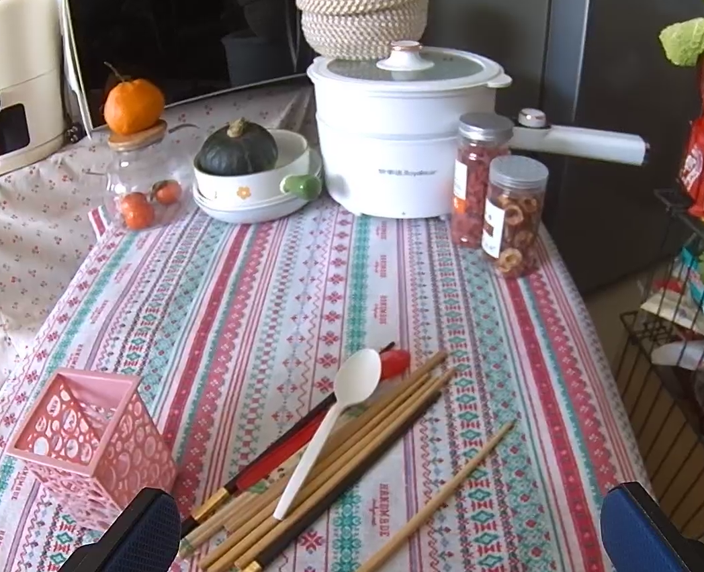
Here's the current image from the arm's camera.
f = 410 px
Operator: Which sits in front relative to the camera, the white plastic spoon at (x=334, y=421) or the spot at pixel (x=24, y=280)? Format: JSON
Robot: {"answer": "white plastic spoon at (x=334, y=421)"}
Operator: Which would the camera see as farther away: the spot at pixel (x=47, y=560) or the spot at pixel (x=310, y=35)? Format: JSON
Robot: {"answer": "spot at pixel (x=310, y=35)"}
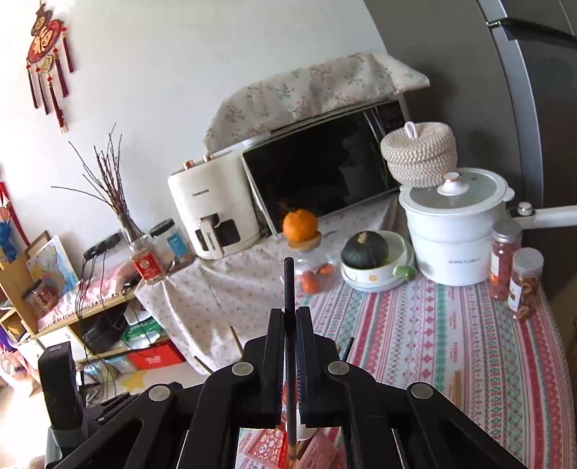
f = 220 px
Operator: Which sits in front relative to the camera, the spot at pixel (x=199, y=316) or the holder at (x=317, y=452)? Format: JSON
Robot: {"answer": "holder at (x=317, y=452)"}
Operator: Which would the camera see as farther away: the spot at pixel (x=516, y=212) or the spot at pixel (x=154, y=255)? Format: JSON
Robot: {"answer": "spot at pixel (x=154, y=255)"}
